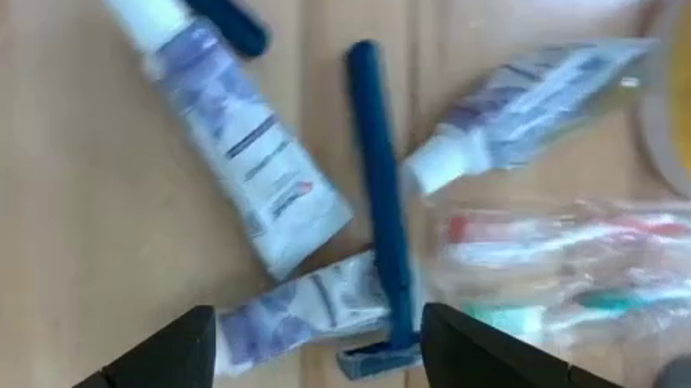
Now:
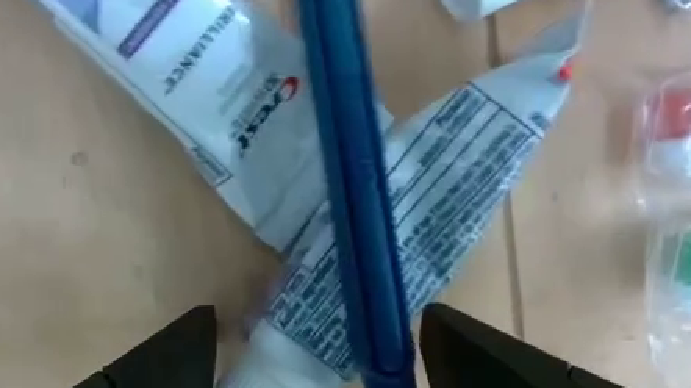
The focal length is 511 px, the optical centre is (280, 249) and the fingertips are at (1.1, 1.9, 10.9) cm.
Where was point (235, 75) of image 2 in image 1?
[282, 177]
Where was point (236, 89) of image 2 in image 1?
[280, 185]
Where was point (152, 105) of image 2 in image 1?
[236, 187]
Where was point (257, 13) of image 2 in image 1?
[299, 145]
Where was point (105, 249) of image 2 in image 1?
[172, 266]
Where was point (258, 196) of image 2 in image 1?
[276, 247]
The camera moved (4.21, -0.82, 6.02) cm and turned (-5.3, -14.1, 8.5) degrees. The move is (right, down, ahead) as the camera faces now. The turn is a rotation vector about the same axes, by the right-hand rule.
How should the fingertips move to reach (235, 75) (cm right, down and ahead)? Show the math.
Same point in image 1: (282, 177)
Lens distortion: small
With the camera's turn undone = (282, 177) rotated by (5.3, 14.1, -8.5) degrees = (396, 116)
Shift in x = 396 − 235 = 161 px
Pixels from centre = 396 − 280 = 116 px
Depth = (focal length × move right − pixels from centre × move ahead) ÷ shift = (511 × 4.21 − 116 × 6.02) ÷ 161 = (2151.31 − 698.32) ÷ 161 = 1452.99 ÷ 161 = 9.0 cm
Right of the camera = (x − centre x) × depth ÷ focal length = (235 − 280) × 9.0 ÷ 511 = -0.8 cm
Down from the camera = (y − centre y) × depth ÷ focal length = (75 − 249) × 9.0 ÷ 511 = -3.1 cm
From the fingertips = (right, down, depth) − fingertips = (-0.8, -3.1, 9.0) − (1.1, 1.9, 10.9) = (-1.9, -5.0, -1.9) cm
Would closing now pinch that exact spot? no
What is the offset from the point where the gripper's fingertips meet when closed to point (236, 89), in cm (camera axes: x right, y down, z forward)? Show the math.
Same point in image 1: (280, 185)
Lens distortion: small
With the camera's turn undone = (280, 185) rotated by (5.3, 14.1, -8.5) degrees = (395, 125)
Shift in x = 395 − 236 = 159 px
Pixels from centre = 395 − 280 = 115 px
Depth = (focal length × move right − pixels from centre × move ahead) ÷ shift = (511 × 4.21 − 115 × 6.02) ÷ 159 = (2151.31 − 692.3) ÷ 159 = 1459.01 ÷ 159 = 9.2 cm
Right of the camera = (x − centre x) × depth ÷ focal length = (236 − 280) × 9.2 ÷ 511 = -0.8 cm
Down from the camera = (y − centre y) × depth ÷ focal length = (89 − 249) × 9.2 ÷ 511 = -2.9 cm
From the fingertips = (right, down, depth) − fingertips = (-0.8, -2.9, 9.2) − (1.1, 1.9, 10.9) = (-1.9, -4.8, -1.7) cm
Would closing now pinch that exact spot? no
